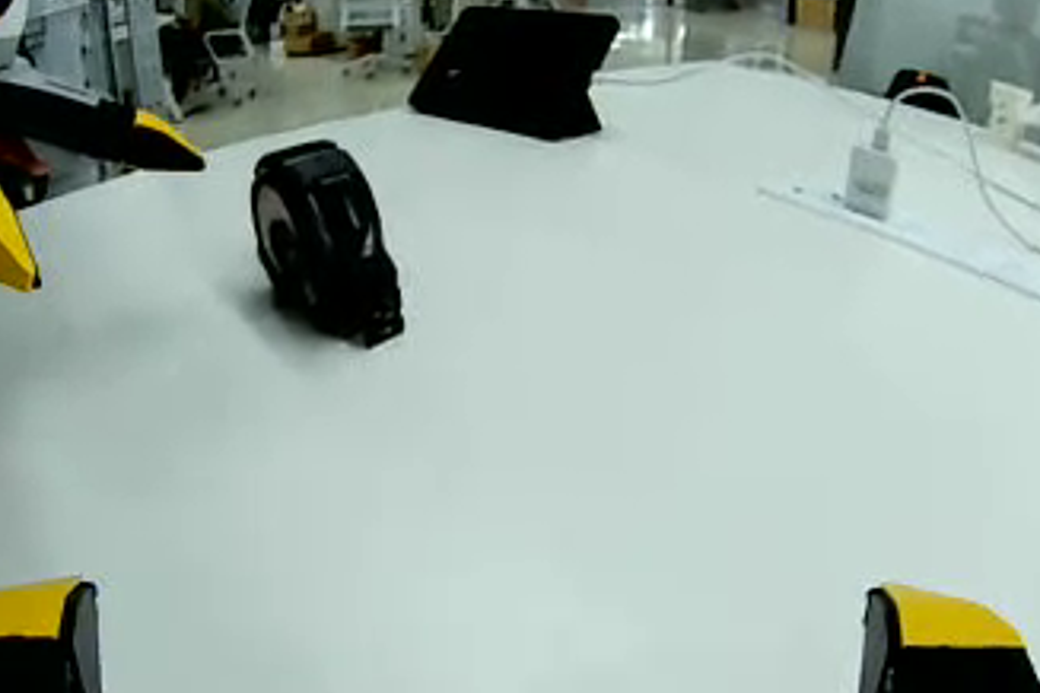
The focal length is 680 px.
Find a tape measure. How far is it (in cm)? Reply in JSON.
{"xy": [322, 249], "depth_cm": 30.9}
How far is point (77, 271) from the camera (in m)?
0.40
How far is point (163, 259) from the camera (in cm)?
41.6
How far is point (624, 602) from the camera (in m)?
0.18
